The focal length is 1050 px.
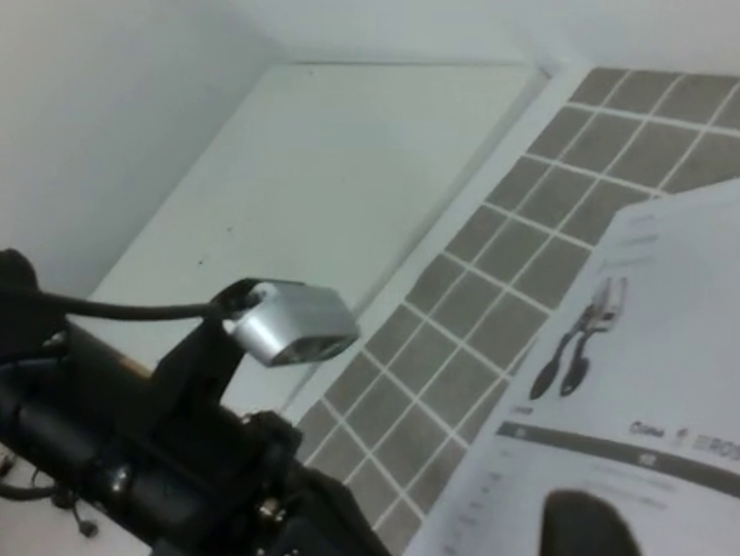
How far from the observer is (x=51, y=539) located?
83.4 cm

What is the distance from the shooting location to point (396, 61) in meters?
0.976

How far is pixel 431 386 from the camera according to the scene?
1.941 feet

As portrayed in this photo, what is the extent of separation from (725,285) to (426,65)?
0.538 metres

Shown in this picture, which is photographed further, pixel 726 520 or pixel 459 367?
pixel 459 367

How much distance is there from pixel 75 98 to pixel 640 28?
31.16 inches

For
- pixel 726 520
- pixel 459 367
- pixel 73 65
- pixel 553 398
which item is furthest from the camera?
pixel 73 65

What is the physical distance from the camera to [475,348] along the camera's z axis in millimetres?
585

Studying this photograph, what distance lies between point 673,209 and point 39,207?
929mm

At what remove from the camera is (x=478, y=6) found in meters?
0.735

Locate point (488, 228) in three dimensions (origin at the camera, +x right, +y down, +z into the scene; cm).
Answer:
(7.4, -3.1, 65.9)

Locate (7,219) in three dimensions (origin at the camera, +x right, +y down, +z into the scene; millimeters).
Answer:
(-431, -69, 1240)

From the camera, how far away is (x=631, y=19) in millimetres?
605

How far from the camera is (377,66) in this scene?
102.1 centimetres

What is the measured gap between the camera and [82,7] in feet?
3.892

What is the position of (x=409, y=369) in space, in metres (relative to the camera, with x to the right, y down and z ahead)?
(0.023, 0.054, 0.622)

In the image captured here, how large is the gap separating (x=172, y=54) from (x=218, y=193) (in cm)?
19.9

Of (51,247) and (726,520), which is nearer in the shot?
(726,520)

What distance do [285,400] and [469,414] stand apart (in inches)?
7.41

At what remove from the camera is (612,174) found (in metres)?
0.601

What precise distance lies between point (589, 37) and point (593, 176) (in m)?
0.102

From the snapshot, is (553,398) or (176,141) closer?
(553,398)

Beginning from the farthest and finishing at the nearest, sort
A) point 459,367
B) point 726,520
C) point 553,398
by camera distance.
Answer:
point 459,367 > point 553,398 > point 726,520
